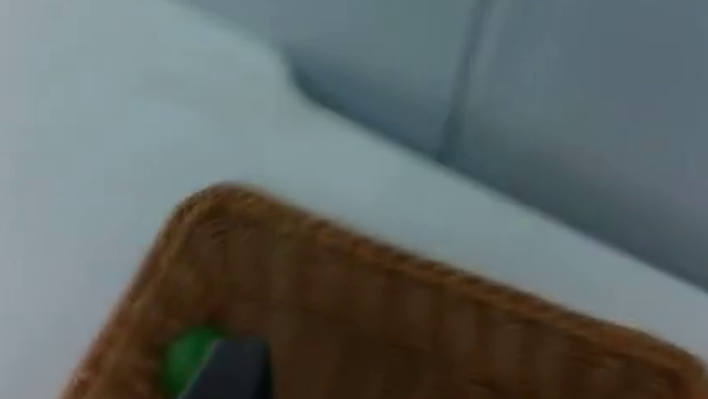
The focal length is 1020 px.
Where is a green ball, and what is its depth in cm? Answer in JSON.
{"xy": [182, 359], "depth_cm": 51.1}
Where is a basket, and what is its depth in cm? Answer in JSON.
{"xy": [396, 345], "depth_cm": 56.0}
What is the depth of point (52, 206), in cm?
61.9
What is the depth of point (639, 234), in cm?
65.1
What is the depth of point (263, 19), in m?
0.69
